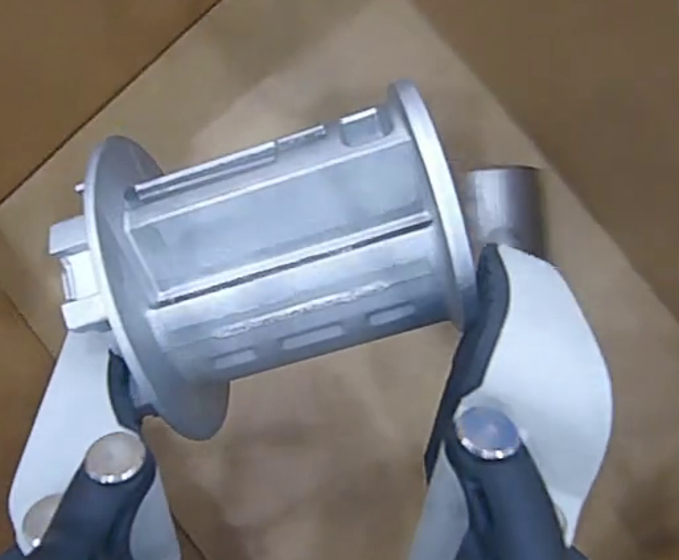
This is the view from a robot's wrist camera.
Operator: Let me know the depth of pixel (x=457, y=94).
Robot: 10.2 in
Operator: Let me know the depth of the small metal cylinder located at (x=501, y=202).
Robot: 9.5 in
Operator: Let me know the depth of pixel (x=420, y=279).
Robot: 4.3 in
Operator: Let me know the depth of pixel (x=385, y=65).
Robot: 10.3 in
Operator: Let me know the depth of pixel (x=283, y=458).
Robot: 10.6 in
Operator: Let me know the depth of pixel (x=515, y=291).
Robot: 4.1 in
